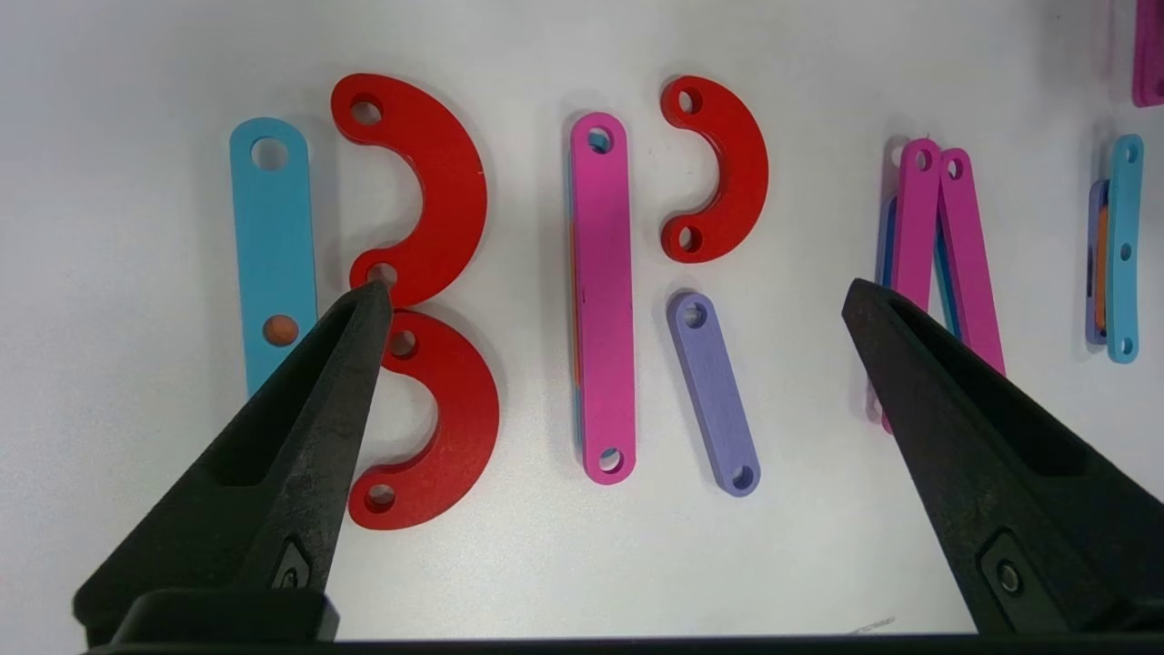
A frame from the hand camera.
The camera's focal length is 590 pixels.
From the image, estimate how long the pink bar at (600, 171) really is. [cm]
13
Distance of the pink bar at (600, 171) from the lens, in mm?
204
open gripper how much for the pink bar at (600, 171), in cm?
2
